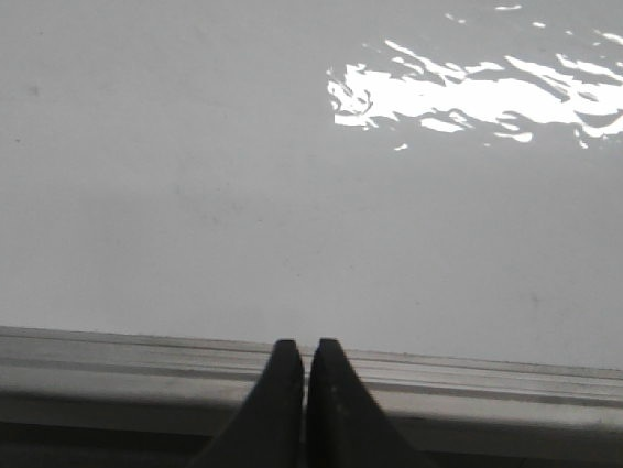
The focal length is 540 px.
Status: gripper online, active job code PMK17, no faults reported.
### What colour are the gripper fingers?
Black

### As seen by the hand camera, should the hand move up or down to line up on the board at pixel 177,181?
Up.

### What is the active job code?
PMK17

### how far is the board at pixel 177,181 in front of gripper along the direction its pointing
Approximately 7.1 cm.

### How much do the fingers need to go left or right to get in line with the frame strip at pixel 122,367?
Left 4.8 cm.

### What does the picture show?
A blank, glossy whitish board with a light reflecting off it and a metallic strip along its lower edge, with two dark gripper fingers in front.

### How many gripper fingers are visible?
Two

